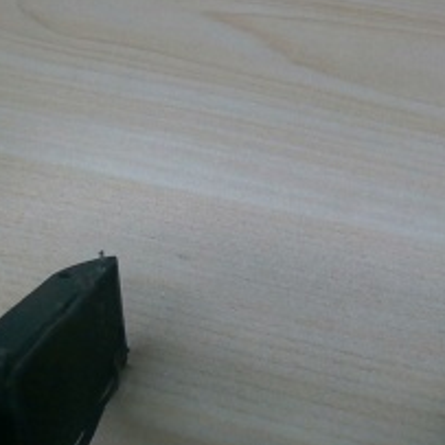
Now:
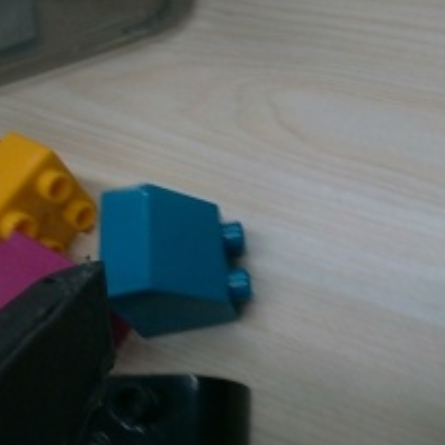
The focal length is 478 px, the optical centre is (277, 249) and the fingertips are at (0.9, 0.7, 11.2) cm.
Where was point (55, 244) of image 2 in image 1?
out of view
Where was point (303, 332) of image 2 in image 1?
[13, 205]
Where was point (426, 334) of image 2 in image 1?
[149, 195]
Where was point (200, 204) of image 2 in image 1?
out of view
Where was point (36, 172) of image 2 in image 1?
out of view
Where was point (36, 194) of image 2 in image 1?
out of view
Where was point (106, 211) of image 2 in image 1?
out of view
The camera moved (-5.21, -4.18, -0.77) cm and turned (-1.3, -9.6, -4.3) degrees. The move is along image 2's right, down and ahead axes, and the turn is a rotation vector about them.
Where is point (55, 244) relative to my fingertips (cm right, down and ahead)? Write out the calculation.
Match in image 1: out of view, so can't triangulate
Depth by eye ≈ 15.0 cm
Right of the camera = (x - centre x) · depth / focal length = (55 - 277) · 15.0 / 478 = -7.0 cm
Down from the camera = (y - centre y) · depth / focal length = (244 - 249) · 15.0 / 478 = -0.2 cm
From the fingertips = (right, down, depth) - fingertips = (-7.0, -0.2, 15.0) - (0.9, 0.7, 11.2) = (-7.9, -0.9, 3.8) cm
Between the fingers? no
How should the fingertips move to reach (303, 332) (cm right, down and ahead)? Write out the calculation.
Match in image 1: (13, 205)
Lens distortion: small
Without the rotation = (13, 205) rotated by (1.3, 9.6, 4.3) degrees = (113, 182)
Disparity in x = 113 - 303 = -190 px
Pixels from centre = 113 - 277 = -164 px
Depth = (focal length · move right - pixels from centre · move ahead) / disparity = (478 · (-5.21) - (-164) · (-0.77)) / (-190) = (-2490.38 - 126.28) / (-190) = -2616.66 / (-190) = 13.8 cm
Right of the camera = (x - centre x) · depth / focal length = (303 - 277) · 13.8 / 478 = 0.8 cm
Down from the camera = (y - centre y) · depth / focal length = (332 - 249) · 13.8 / 478 = 2.4 cm
From the fingertips = (right, down, depth) - fingertips = (0.8, 2.4, 13.8) - (0.9, 0.7, 11.2) = (-0.1, 1.7, 2.6) cm
Between the fingers? no
